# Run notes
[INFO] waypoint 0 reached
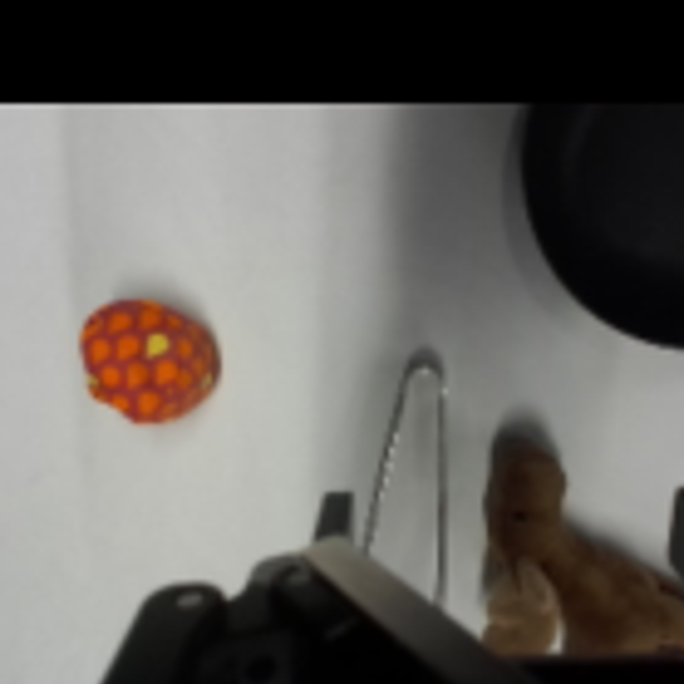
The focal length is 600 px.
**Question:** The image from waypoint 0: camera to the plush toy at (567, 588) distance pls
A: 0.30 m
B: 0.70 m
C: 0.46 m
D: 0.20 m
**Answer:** A

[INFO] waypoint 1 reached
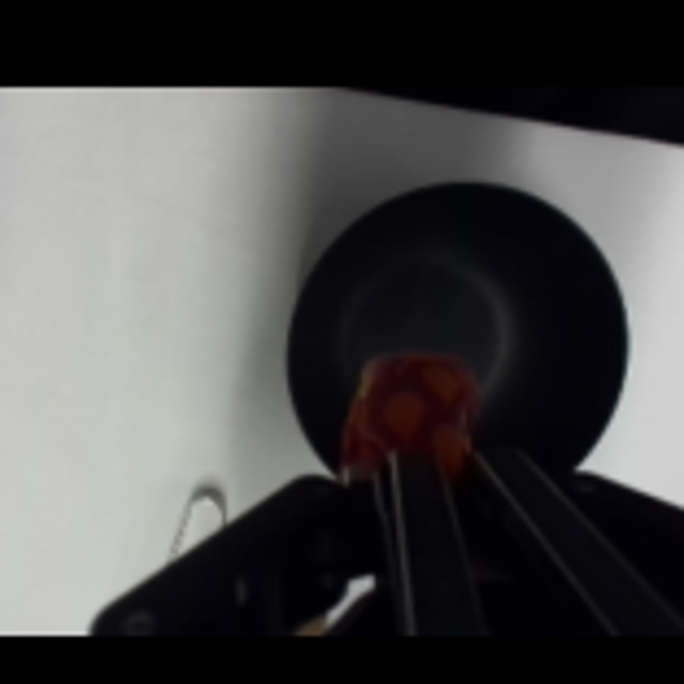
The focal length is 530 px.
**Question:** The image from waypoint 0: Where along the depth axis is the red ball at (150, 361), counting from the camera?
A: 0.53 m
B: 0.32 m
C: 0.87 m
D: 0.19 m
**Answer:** B

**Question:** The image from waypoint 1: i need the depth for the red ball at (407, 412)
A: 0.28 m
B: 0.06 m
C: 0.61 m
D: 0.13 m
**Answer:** D

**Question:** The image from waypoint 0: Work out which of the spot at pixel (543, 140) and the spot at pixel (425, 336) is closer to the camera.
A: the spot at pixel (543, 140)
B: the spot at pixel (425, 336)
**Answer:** A

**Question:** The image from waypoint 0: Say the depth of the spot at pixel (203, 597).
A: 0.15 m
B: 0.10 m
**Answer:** B

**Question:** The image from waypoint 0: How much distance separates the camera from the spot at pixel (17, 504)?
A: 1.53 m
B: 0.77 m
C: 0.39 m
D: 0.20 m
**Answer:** C

